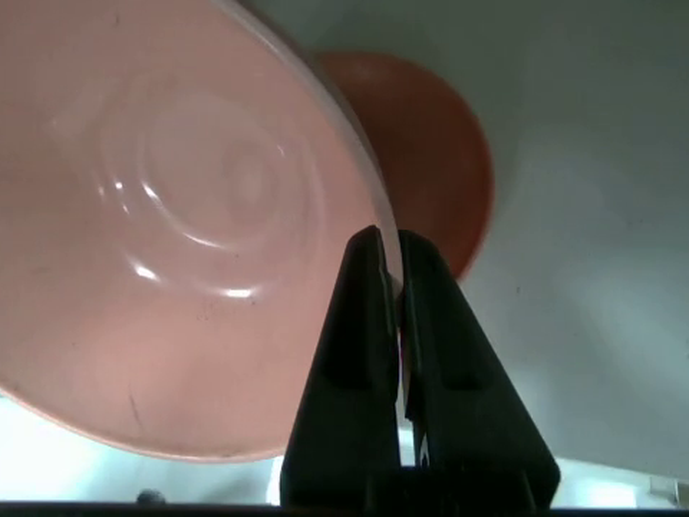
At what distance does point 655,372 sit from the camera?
0.184 m

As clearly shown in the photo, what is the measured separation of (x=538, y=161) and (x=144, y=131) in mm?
185

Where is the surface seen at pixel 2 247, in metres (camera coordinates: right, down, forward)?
(-0.119, -0.004, 0.166)

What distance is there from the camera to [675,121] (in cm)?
23.0

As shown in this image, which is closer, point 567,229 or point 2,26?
point 2,26

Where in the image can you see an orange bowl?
[451, 158]

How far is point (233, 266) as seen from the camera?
0.181m

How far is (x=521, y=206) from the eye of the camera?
0.758 feet

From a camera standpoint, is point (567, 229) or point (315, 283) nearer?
point (315, 283)

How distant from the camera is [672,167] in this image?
0.224 metres

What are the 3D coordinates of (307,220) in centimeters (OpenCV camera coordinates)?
(-1.2, -1.3, 15.8)

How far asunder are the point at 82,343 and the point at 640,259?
0.766 ft

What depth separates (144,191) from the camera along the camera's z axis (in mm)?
177

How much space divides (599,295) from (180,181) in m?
0.180

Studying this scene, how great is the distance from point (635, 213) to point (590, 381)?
0.085m

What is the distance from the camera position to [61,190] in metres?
0.170

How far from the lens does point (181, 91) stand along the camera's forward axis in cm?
14.9
